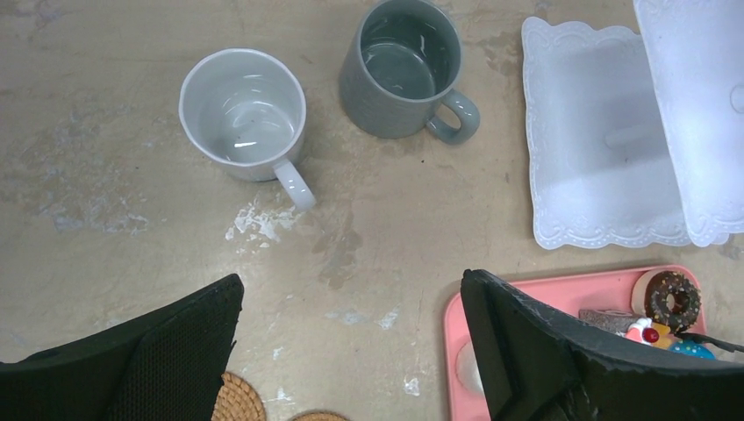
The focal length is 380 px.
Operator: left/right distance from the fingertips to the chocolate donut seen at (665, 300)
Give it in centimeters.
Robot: 30.9 centimeters right
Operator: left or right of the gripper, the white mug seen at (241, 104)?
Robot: left
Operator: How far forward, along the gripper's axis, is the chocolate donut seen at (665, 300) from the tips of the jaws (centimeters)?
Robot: 11.5 centimeters
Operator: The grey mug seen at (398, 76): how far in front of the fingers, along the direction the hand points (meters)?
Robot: 0.278 meters
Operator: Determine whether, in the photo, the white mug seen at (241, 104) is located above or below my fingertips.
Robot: above
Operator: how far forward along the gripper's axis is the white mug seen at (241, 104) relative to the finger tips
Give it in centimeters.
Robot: 22.3 centimeters
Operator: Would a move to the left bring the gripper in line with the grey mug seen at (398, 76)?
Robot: no
